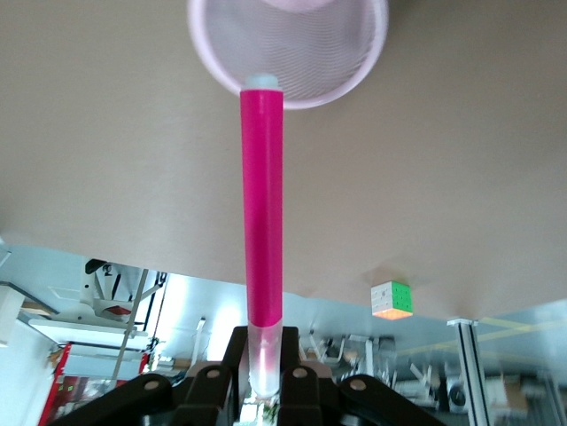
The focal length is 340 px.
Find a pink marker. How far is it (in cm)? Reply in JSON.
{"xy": [260, 95], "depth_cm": 10.4}
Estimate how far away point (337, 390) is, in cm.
11.3
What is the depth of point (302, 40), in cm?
21.5
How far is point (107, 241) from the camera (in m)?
0.604
